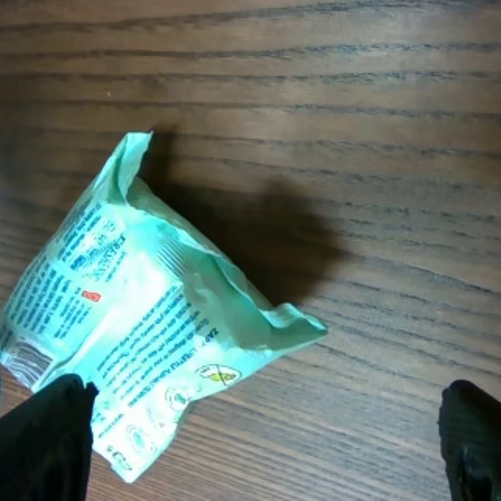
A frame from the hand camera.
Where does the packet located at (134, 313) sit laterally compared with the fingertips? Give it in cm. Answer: Left by 4.0 centimeters.
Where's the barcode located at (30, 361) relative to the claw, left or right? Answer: Left.
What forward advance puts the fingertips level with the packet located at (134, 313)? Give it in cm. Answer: 4.6 centimeters.
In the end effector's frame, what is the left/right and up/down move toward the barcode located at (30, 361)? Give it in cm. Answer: Left by 8.8 centimeters, down by 5.0 centimeters.
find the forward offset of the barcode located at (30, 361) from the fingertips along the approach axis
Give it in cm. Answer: 6.9 centimeters.
